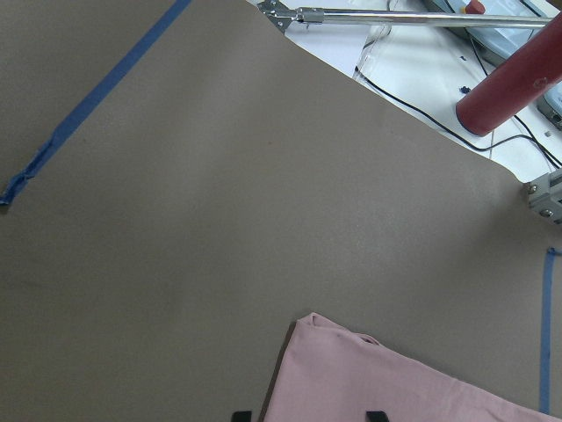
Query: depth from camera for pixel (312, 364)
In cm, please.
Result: roughly 25.6 centimeters
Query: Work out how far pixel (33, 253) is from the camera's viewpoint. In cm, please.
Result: roughly 22.9 centimeters
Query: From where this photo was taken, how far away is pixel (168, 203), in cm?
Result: roughly 27.0 centimeters
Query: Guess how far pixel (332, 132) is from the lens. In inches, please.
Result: roughly 13.7 inches
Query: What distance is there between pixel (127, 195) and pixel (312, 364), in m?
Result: roughly 0.158 meters
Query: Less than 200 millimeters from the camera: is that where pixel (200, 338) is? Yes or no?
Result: no
